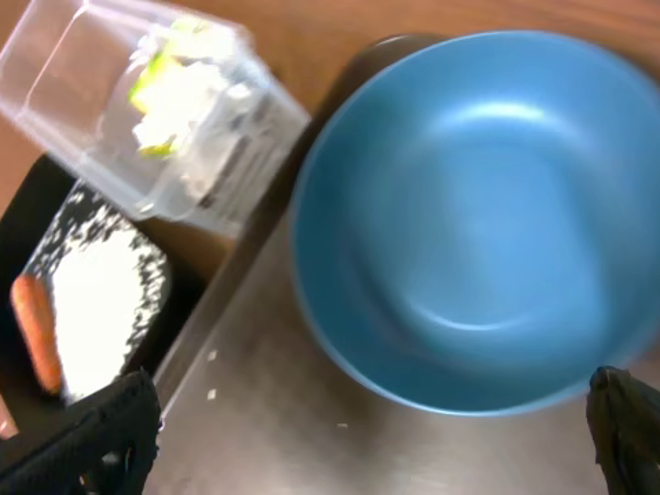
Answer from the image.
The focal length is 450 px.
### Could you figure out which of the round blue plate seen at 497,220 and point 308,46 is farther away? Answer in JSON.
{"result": "point 308,46"}

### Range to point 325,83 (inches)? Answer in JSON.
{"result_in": 14.1}

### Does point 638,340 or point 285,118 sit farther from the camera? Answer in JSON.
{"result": "point 285,118"}

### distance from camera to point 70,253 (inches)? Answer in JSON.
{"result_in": 18.5}

